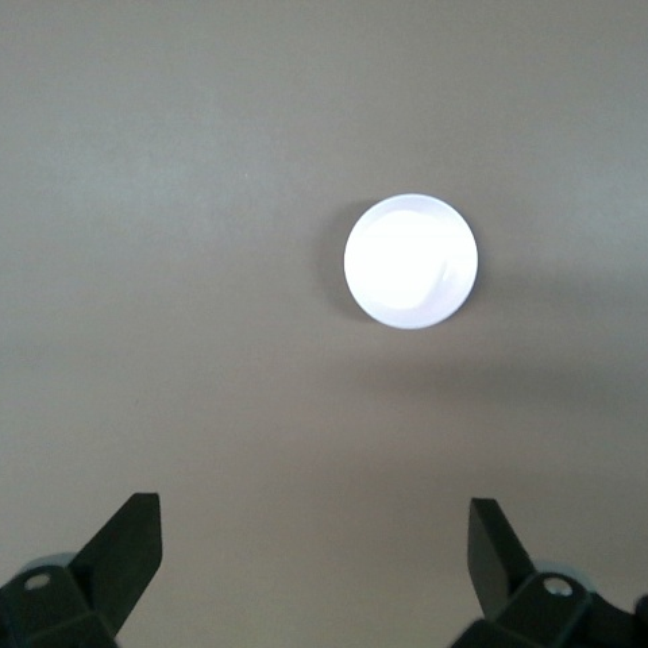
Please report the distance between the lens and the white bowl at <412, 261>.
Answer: 50.8 centimeters
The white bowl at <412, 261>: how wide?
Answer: 12.6 centimeters
